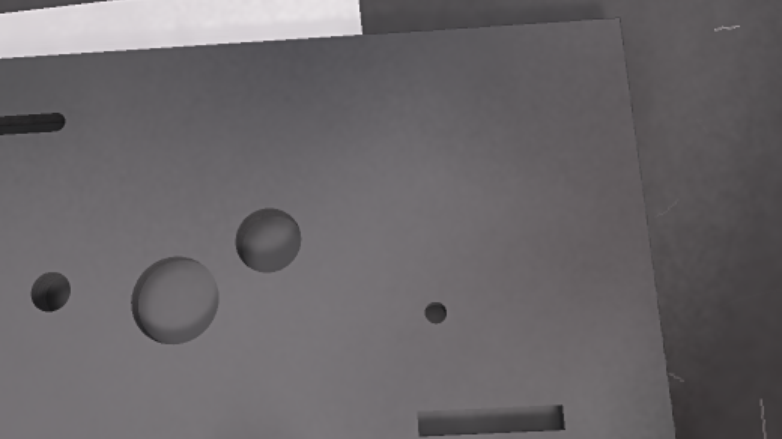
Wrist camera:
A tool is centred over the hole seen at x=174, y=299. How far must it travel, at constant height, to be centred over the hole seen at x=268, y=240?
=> 3 cm
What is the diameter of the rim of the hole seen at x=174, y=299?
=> 2 cm
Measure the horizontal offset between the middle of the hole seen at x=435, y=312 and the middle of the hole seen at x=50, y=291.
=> 10 cm
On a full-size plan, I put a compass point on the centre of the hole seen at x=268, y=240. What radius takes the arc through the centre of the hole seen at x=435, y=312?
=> 5 cm
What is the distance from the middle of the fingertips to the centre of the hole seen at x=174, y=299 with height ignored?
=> 7 cm
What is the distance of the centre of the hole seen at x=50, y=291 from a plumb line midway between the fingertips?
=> 10 cm
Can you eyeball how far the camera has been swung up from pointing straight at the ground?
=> 14°
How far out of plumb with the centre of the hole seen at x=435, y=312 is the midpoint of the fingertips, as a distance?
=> 4 cm
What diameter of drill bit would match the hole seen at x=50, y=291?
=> 1 cm
